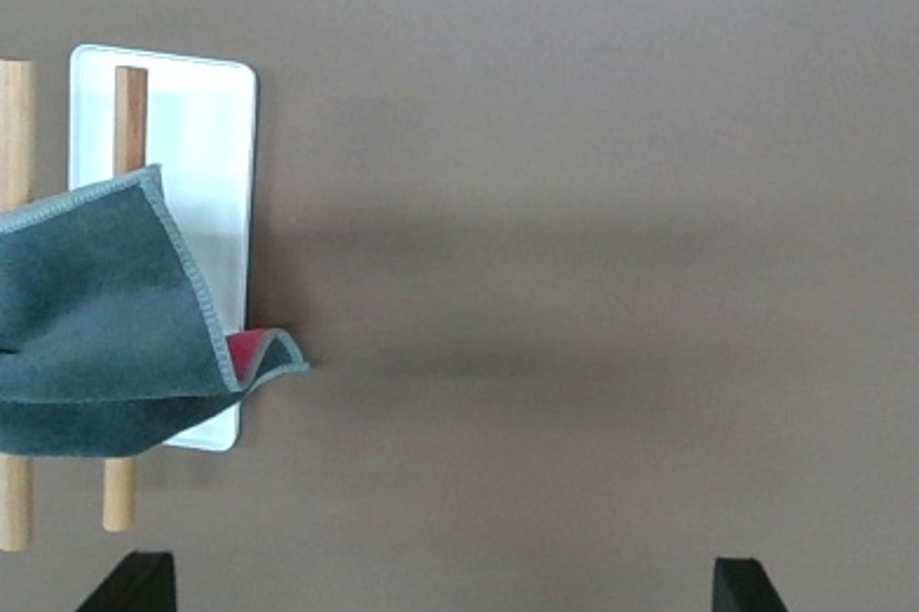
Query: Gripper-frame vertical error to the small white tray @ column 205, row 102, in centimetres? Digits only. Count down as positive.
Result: -10.4
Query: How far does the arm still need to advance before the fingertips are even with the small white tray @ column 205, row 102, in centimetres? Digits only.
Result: 37.1
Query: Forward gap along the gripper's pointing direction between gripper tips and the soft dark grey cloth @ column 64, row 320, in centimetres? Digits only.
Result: 25.6
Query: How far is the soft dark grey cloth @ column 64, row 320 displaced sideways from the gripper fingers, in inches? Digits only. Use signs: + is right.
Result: -7.7
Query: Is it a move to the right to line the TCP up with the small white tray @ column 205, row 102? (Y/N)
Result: N.
